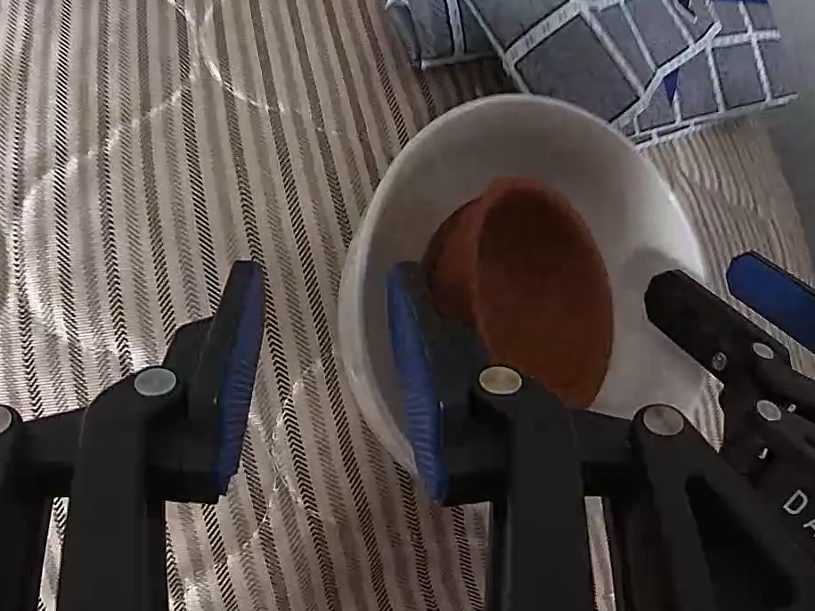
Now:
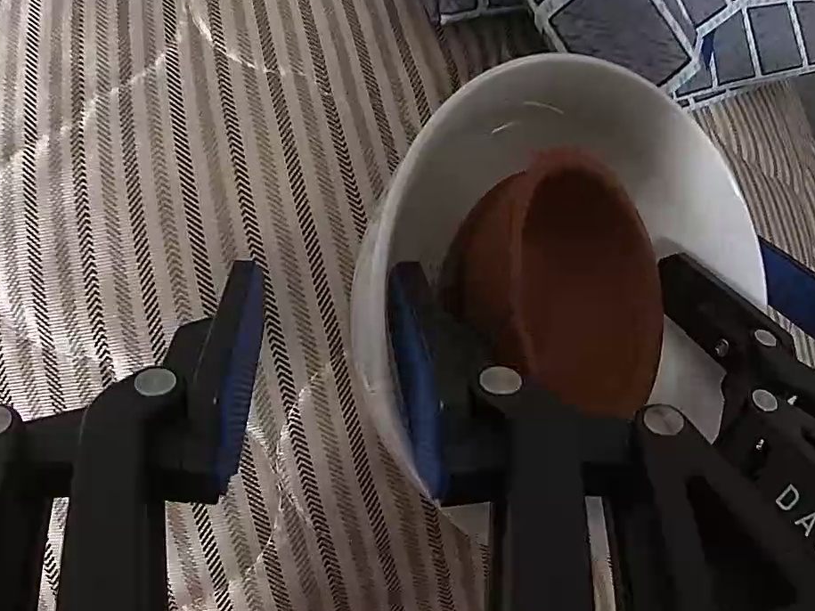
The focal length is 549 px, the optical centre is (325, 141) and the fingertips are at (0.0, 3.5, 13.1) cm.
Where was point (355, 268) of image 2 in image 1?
[341, 279]
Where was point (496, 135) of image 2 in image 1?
[461, 165]
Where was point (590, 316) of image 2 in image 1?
[544, 322]
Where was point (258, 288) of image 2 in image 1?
[257, 292]
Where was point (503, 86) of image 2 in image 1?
[467, 123]
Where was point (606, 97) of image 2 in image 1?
[561, 133]
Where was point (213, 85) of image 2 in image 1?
[222, 120]
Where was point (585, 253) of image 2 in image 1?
[541, 270]
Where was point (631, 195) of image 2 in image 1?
[586, 219]
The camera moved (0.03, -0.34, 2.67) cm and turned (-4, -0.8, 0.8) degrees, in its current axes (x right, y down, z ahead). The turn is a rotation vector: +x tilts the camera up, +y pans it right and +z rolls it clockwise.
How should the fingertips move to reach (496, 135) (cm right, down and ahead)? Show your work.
In image 1: (461, 165)
Lens distortion: too large to triangulate
Depth by eye ≈ 13.1 cm
Right of the camera = (x - centre x) * depth / focal length = (496 - 325) * 13.1 / 549 = 4.1 cm
Down from the camera = (y - centre y) * depth / focal length = (135 - 141) * 13.1 / 549 = -0.1 cm
From the fingertips = (right, down, depth) - fingertips = (4.1, -0.1, 13.1) - (0.0, 3.5, 13.1) = (4.1, -3.6, 0.0) cm
Between the fingers? no
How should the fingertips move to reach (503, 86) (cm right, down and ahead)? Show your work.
In image 1: (467, 123)
Lens distortion: too large to triangulate
Depth by eye ≈ 12.2 cm
Right of the camera ≈ 4.1 cm
Down from the camera ≈ -1.3 cm
From the fingertips = (right, down, depth) - fingertips = (4.1, -1.3, 12.2) - (0.0, 3.5, 13.1) = (4.1, -4.8, -0.9) cm
Between the fingers? no
